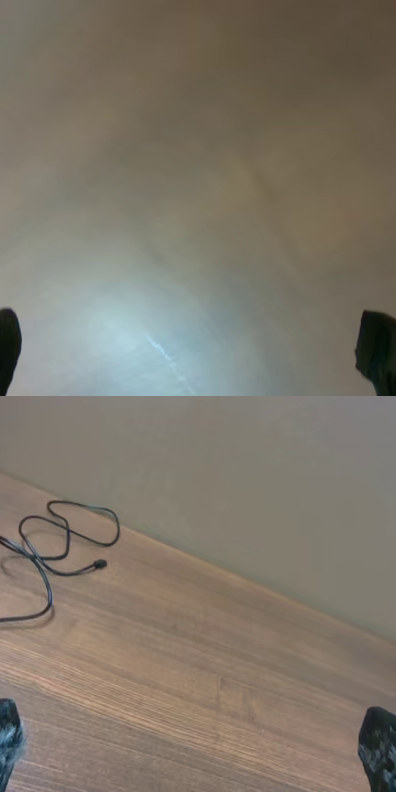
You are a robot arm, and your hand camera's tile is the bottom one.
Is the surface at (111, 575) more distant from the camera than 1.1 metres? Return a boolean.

false

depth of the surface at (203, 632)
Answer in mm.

It's roughly 453 millimetres from the lens.

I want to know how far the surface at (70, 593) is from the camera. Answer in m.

The depth is 0.407 metres.

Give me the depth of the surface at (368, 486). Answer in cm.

Looks like 57.2 centimetres.

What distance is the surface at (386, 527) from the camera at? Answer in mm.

It's 601 millimetres away.

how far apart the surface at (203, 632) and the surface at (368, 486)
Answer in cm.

They're about 36.7 centimetres apart.

